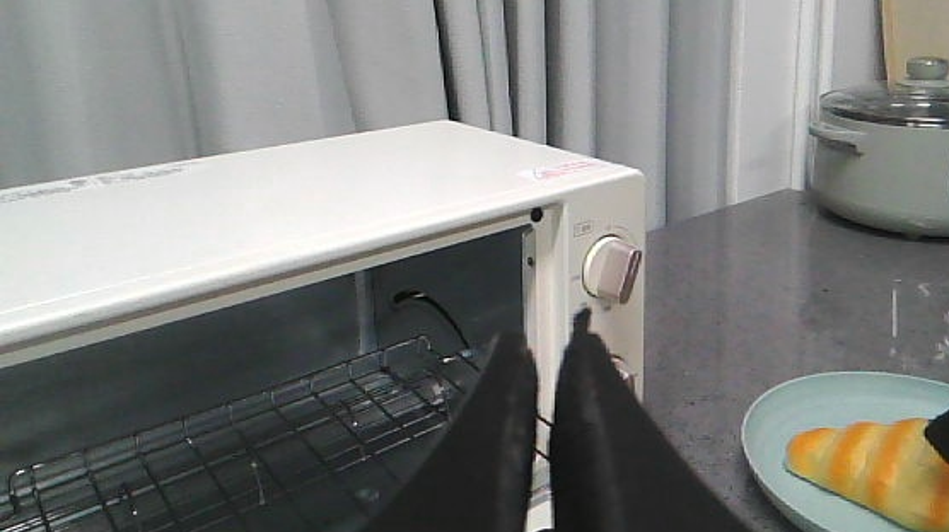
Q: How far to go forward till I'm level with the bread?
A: 0.288m.
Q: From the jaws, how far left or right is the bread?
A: Right 0.193m.
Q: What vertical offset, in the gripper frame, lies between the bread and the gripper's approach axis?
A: Down 0.261m.
